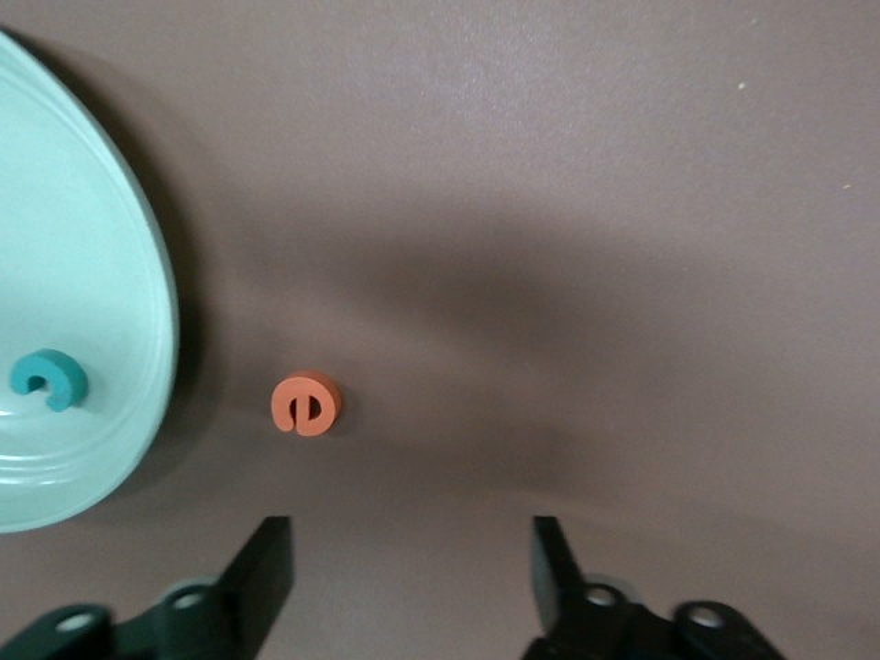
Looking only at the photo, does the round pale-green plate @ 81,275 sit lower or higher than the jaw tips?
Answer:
higher
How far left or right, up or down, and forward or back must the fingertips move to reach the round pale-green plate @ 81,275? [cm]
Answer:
12.6 centimeters left / 8.2 centimeters up / 4.1 centimeters forward
